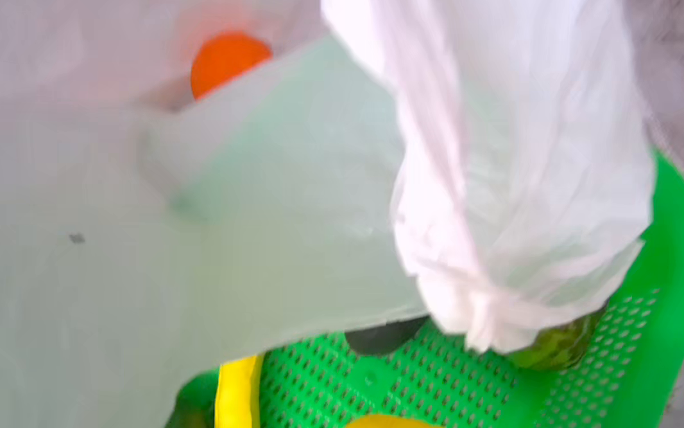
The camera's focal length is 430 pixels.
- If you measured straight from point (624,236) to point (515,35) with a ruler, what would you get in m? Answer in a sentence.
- In the real scene, point (624,236) and point (515,35) are separated by 0.069 m, point to point.
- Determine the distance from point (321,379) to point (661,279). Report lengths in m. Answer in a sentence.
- The actual distance between point (321,379) and point (661,279) is close to 0.218 m.
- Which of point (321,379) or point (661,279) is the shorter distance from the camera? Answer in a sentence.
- Between point (321,379) and point (661,279), the lens is nearest to point (661,279).
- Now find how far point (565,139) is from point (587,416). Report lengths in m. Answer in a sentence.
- A straight line from point (587,416) to point (565,139) would be 0.151 m long.
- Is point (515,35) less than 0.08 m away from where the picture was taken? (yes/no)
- no
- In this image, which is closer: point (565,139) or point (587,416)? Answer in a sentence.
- In the comparison between point (565,139) and point (587,416), the closer to the camera is point (565,139).
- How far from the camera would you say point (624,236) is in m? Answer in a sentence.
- Point (624,236) lies at roughly 0.128 m from the camera.
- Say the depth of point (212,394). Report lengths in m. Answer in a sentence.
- The z-distance from the camera to point (212,394) is 0.295 m.
